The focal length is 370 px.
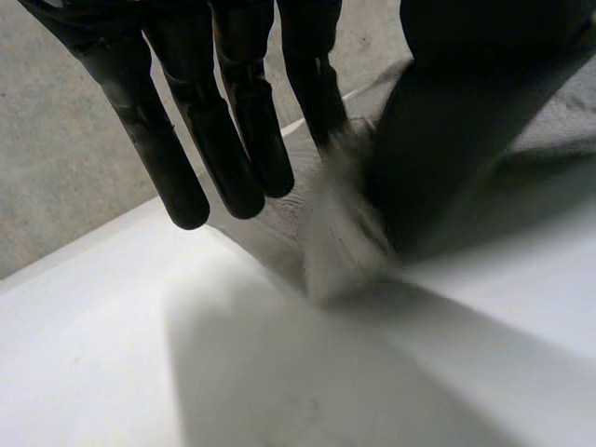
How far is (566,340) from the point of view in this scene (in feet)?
0.296

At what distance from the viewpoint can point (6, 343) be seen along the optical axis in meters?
0.261

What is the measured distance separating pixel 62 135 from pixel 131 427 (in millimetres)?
544

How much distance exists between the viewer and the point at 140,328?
0.191 meters

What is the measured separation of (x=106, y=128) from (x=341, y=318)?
56.0cm

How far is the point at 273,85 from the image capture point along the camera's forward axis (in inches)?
25.58

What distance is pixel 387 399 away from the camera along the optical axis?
9.6cm

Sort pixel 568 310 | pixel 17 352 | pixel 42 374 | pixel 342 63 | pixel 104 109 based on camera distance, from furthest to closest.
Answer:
pixel 342 63
pixel 104 109
pixel 17 352
pixel 42 374
pixel 568 310

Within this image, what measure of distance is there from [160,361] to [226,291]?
1.79 inches

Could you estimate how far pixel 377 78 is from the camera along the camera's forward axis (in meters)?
0.730

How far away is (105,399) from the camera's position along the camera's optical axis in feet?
0.488

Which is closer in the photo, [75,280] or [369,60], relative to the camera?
[75,280]

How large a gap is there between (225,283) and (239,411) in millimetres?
87

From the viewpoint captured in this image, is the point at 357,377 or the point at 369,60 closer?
the point at 357,377

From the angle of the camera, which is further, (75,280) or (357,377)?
(75,280)

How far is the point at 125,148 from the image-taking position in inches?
22.63

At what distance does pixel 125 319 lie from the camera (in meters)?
0.208

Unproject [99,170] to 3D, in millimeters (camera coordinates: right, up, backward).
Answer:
(-312, 87, -567)

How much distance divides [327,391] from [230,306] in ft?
0.252

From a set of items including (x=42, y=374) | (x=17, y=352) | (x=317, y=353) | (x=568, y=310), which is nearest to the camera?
(x=568, y=310)

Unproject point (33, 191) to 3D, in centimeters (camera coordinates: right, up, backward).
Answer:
(-39.3, 5.2, -53.8)

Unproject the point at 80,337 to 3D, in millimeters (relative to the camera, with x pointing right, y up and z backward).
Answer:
(-128, -65, -213)

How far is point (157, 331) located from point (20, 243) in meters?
0.506
